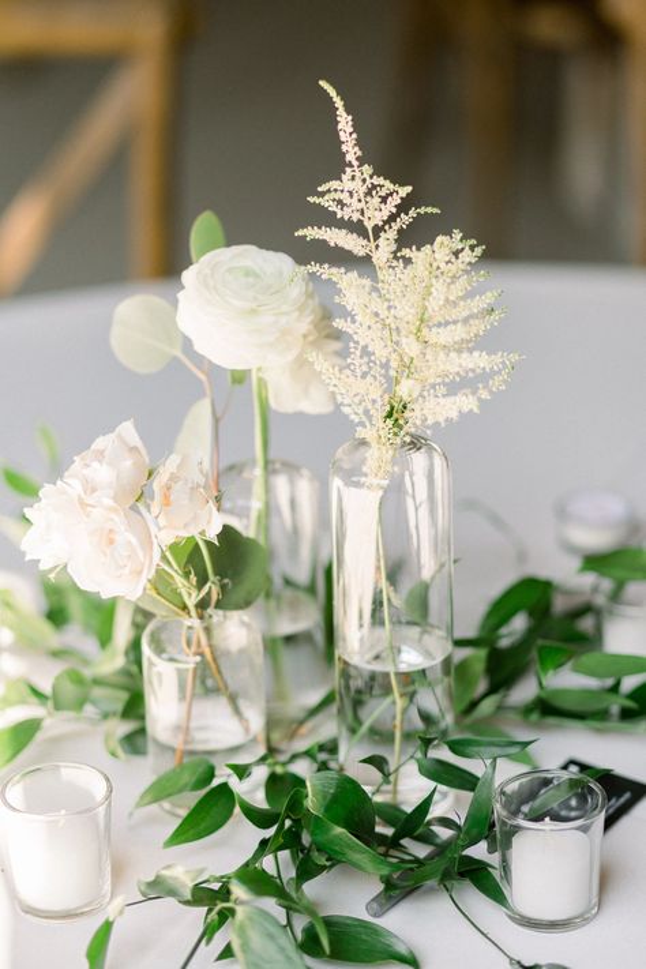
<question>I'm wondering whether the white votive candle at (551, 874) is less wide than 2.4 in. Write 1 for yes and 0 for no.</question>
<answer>1</answer>
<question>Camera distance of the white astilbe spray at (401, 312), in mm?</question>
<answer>Estimated at 1071 mm.</answer>
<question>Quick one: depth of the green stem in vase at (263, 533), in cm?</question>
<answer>The depth is 122.3 cm.</answer>
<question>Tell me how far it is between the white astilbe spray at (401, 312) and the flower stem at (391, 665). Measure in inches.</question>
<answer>About 7.2 in apart.</answer>
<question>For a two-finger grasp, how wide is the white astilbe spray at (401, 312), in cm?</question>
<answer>9.0 cm, roughly.</answer>
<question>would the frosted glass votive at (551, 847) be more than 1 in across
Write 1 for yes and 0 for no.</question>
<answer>1</answer>
